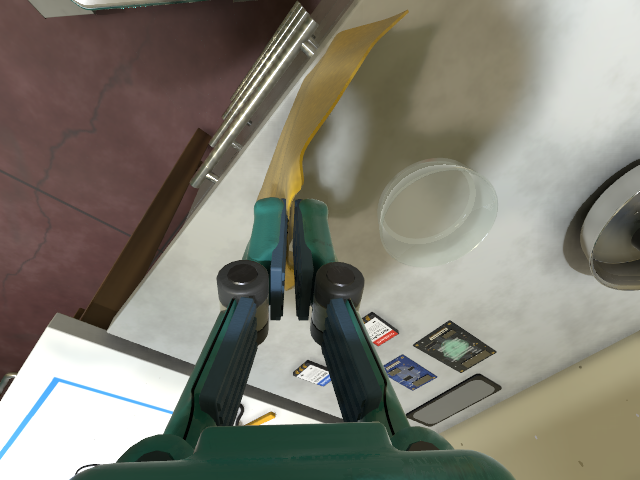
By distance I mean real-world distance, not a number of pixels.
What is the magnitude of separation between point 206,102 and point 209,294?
763 millimetres

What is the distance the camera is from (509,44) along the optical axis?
0.797ft

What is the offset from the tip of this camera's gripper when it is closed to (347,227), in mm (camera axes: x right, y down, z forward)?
(38, -13, 189)

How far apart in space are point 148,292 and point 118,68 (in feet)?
2.644

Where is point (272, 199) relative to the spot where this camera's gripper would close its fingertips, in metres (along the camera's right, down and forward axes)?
(-0.007, -0.017, 0.000)

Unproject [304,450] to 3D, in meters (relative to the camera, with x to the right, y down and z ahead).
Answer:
(-0.002, 0.034, 0.055)

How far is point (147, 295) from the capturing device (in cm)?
35.6

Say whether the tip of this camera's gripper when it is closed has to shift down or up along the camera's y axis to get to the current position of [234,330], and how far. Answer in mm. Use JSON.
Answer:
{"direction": "down", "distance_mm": 21}

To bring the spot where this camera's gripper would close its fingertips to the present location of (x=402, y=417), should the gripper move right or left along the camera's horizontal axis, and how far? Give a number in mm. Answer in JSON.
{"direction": "right", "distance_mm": 30}

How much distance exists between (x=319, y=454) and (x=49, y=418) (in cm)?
60.2

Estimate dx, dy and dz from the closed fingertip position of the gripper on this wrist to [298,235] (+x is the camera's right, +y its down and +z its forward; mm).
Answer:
(4, -3, -13)

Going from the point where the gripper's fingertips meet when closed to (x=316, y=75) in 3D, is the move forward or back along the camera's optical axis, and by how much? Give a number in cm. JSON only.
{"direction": "forward", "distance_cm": 3.5}

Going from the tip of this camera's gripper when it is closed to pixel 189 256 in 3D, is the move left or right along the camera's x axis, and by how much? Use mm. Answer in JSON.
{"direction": "left", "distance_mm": 114}

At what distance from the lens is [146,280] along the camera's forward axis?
344mm

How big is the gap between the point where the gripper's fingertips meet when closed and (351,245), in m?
0.207

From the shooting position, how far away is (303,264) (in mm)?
107

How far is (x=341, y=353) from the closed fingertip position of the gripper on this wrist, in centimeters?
5.8

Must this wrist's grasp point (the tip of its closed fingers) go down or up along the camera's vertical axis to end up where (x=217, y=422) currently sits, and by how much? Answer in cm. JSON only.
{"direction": "down", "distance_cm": 3.9}

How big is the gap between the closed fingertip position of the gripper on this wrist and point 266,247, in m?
0.025

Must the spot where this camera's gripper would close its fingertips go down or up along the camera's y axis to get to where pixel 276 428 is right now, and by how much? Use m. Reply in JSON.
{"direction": "down", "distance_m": 0.031}
